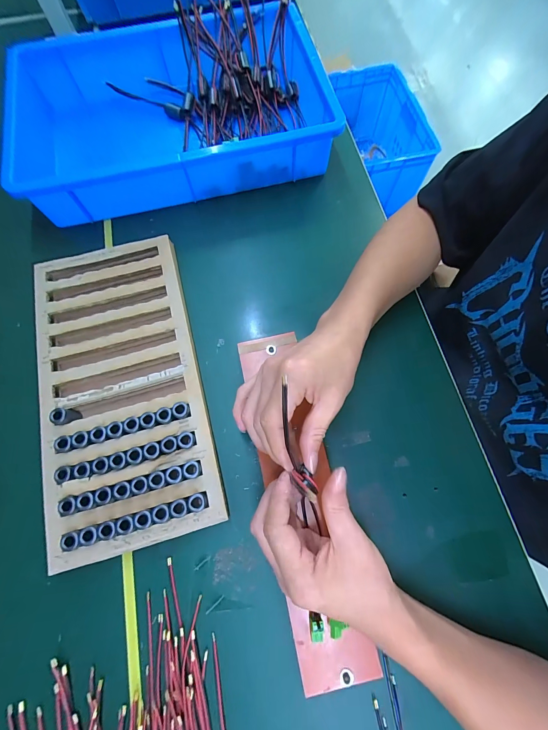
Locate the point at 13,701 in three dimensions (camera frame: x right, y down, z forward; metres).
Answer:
(-0.237, 0.306, 0.273)

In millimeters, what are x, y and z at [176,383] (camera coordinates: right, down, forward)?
(-115, 23, 361)

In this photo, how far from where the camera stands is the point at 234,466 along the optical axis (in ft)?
1.11

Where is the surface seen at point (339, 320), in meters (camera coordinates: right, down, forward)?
(0.063, -0.042, 0.293)

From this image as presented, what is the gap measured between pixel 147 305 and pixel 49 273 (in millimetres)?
138

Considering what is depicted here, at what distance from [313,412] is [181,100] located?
53.1cm

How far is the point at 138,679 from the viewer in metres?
0.27

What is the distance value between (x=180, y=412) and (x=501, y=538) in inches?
13.92

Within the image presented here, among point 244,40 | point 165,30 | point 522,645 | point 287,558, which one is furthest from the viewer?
point 244,40

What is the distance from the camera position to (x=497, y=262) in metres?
0.29

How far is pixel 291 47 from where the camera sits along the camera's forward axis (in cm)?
48.4

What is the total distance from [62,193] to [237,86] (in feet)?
0.94

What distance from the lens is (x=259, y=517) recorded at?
256 millimetres

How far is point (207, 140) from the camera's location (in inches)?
18.65

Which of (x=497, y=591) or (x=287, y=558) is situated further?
(x=497, y=591)

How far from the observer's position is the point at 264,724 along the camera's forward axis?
0.861 feet

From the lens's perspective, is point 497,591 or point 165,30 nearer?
point 497,591

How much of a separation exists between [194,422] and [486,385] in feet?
1.04

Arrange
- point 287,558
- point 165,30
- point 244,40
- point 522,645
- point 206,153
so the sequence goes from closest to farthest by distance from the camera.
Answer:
point 287,558, point 522,645, point 206,153, point 165,30, point 244,40

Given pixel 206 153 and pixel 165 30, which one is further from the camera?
pixel 165 30

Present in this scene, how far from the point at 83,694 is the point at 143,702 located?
55 mm

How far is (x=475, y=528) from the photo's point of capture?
30.5cm

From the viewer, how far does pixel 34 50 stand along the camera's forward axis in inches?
17.30
